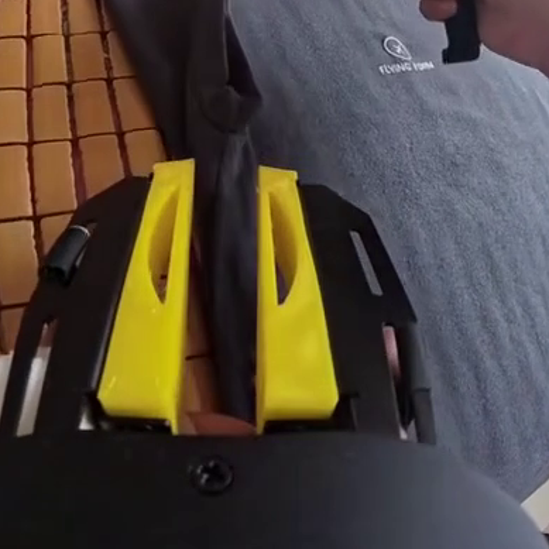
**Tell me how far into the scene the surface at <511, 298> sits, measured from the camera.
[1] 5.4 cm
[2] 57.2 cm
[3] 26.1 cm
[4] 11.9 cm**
3

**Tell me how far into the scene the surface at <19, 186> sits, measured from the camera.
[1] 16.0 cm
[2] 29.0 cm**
1

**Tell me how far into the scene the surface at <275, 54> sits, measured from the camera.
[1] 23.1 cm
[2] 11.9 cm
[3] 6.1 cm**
1

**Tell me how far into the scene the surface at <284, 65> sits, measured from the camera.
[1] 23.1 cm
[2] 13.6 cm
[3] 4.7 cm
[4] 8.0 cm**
1

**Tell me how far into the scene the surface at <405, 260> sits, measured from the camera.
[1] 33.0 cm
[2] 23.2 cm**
2

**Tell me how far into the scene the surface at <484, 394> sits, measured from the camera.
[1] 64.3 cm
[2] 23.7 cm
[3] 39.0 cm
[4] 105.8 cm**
2

